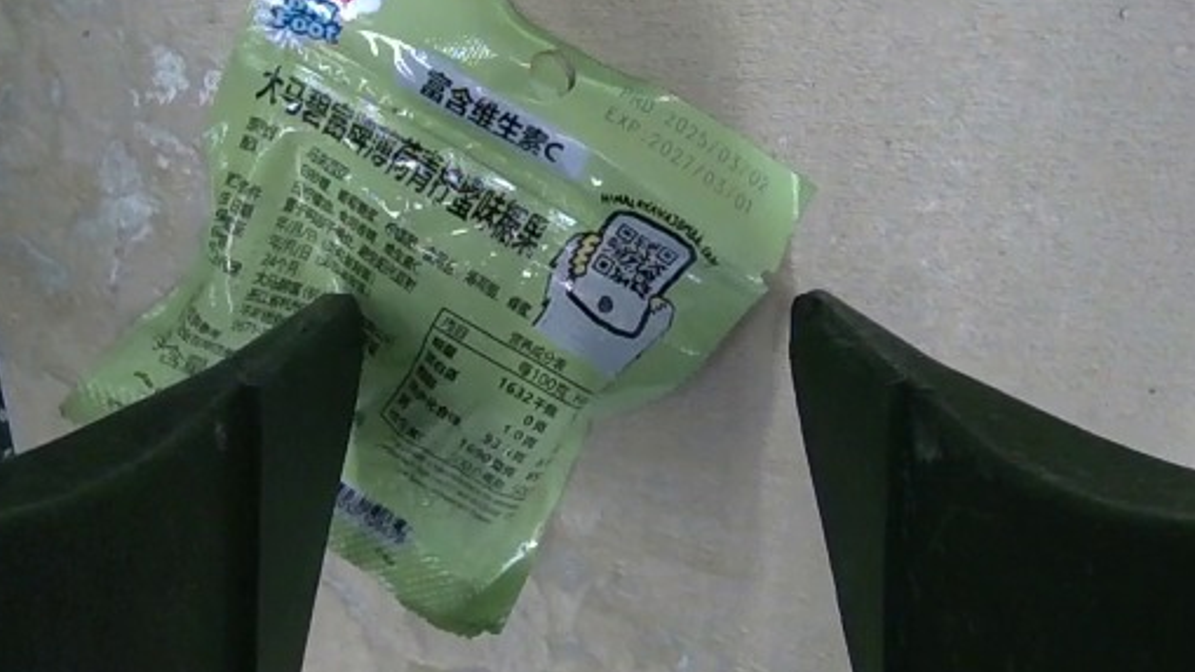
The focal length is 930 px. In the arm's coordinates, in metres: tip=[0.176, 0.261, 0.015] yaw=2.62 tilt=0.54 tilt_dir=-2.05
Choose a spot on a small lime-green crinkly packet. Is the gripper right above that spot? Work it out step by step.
Small lime-green crinkly packet: pixel (548, 233)
Where the gripper would land: (574, 309)
Gap right in the picture ≈ -0.004 m
Gap up in the picture ≈ 0.015 m
Picture right, in the arm's axes = (cos(yaw), sin(yaw)) = (cos(2.62), sin(2.62)) = (-0.867, 0.498)
Picture up, in the arm's axes = (-sin(yaw), cos(yaw)) = (-0.498, -0.867)
Move = gap right · picture right + gap up · picture up = -0.004 · (-0.867, 0.498) + 0.015 · (-0.498, -0.867) = (-0.004, -0.015) m
New position = tip + move = (0.176, 0.261) + (-0.004, -0.015) = (0.172, 0.246) m
Distance to move = √((-0.004)² + (-0.015)²) = 0.016 m
Lined up (within 0.02 m)? 0.016 < 0.02, so yes
